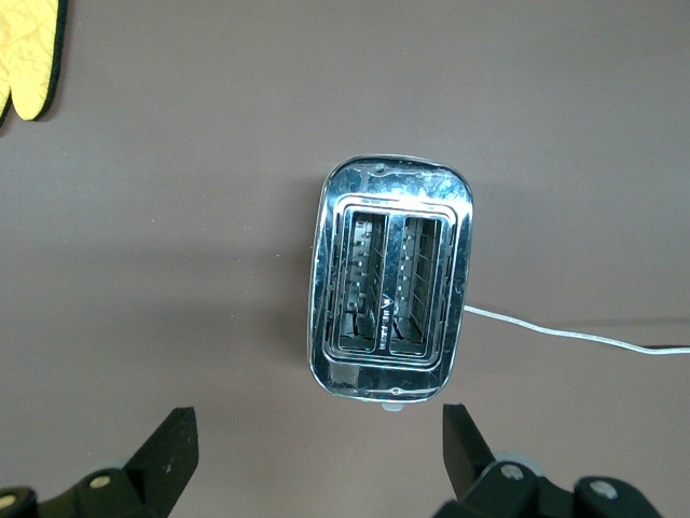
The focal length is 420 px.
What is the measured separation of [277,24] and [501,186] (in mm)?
374

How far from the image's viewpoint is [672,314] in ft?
1.960

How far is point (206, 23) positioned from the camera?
55.2 centimetres

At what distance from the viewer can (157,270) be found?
588 millimetres

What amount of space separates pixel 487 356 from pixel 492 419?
0.097 m

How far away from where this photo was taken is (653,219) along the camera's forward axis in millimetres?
582

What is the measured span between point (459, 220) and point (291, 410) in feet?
1.262

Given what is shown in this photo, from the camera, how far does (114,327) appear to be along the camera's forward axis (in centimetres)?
59.7

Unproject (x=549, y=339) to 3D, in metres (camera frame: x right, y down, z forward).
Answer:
(0.292, 0.114, 0.602)

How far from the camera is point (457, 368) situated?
607mm

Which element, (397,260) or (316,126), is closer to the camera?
(397,260)

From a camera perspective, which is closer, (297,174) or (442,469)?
(297,174)

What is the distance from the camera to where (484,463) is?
0.115 m

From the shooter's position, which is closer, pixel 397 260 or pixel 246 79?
pixel 397 260

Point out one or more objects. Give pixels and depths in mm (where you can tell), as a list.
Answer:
- white cord (571,334)
- toaster (390,292): 415 mm

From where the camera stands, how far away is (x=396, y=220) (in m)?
0.405

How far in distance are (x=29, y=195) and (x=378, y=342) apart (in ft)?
1.725

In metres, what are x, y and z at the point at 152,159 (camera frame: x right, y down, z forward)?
(-0.268, -0.140, 0.571)
